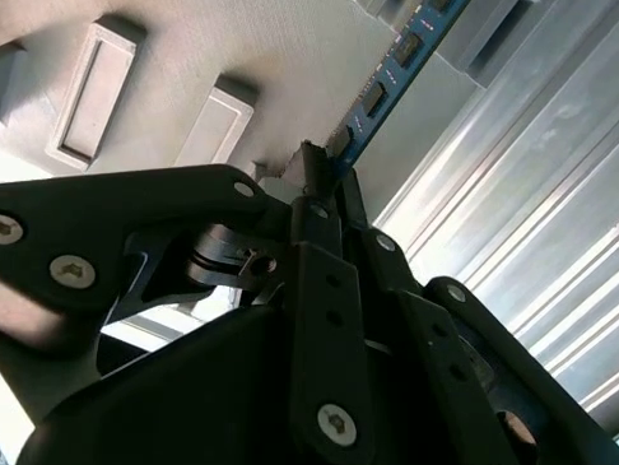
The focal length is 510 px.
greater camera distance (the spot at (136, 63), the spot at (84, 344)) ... the spot at (136, 63)
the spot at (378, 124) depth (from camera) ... 146 mm
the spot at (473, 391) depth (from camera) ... 85 mm
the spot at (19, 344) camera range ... 71 mm
